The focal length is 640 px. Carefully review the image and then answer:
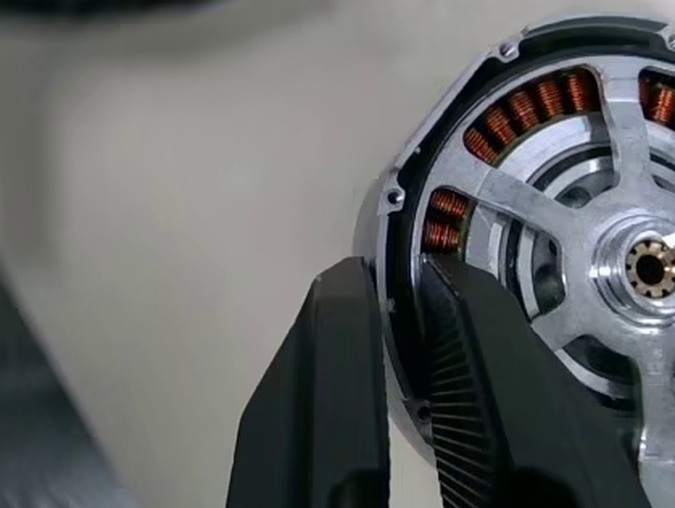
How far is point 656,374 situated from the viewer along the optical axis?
98 mm

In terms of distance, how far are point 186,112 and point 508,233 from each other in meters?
0.087

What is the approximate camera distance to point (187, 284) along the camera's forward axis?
0.147 metres

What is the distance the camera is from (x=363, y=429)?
6.3 centimetres

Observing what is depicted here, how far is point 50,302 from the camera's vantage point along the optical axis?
0.149 meters

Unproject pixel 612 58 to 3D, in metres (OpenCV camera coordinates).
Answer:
(0.045, -0.032, 0.103)

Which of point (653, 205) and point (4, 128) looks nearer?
point (653, 205)

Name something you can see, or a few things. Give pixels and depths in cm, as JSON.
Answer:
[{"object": "spoked rotor", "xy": [650, 262], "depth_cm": 9.9}]

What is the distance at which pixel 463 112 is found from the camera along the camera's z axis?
0.339 feet

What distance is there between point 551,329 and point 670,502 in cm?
2.9

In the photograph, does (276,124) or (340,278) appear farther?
(276,124)

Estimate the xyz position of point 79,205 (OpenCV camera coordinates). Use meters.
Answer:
(-0.063, -0.012, 0.152)

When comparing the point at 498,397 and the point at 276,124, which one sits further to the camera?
the point at 276,124

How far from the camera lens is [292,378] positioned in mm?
71

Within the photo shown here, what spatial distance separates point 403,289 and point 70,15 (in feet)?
0.268

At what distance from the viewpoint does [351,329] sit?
75 millimetres

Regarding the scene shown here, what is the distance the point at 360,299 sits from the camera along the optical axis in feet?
0.265
